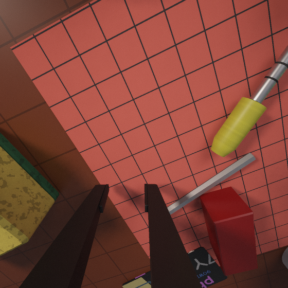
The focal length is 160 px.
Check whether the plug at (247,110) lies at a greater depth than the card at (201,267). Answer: nope
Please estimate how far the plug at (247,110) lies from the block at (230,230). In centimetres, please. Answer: 7.0
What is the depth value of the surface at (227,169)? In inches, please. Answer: 4.2
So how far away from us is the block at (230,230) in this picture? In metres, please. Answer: 0.097
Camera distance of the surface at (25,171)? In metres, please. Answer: 0.099
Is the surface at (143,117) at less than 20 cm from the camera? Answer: yep
